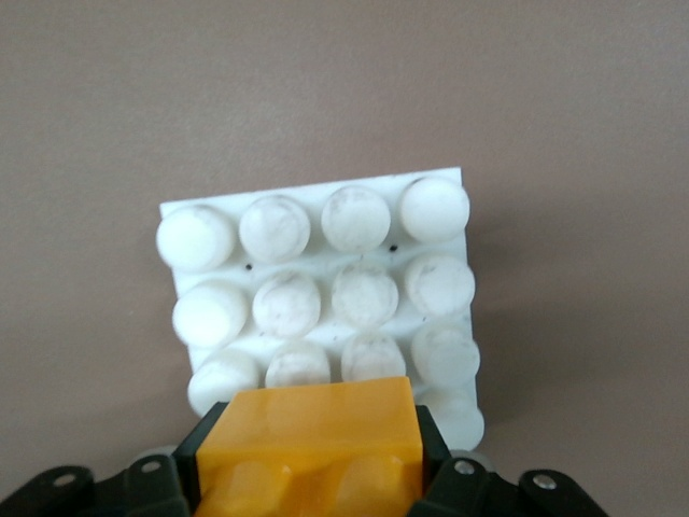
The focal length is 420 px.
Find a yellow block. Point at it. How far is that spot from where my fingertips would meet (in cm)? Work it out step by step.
Where the fingertips would meet: at (321, 421), depth ~ 16.4 cm
Yellow block: at (318, 437), depth ~ 11.8 cm
Forward = object depth - fingertip depth = 11.8 - 16.4 = -4.6 cm
Right of the fingertips ~ 0.2 cm
Down from the fingertips ~ -1.3 cm
Distance = sqrt(forward**2 + right**2 + down**2) = sqrt((-4.6)**2 + 0.2**2 + (-1.3)**2) = 4.8 cm
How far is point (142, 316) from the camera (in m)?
0.186
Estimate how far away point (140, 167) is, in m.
0.174
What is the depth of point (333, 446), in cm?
11.4
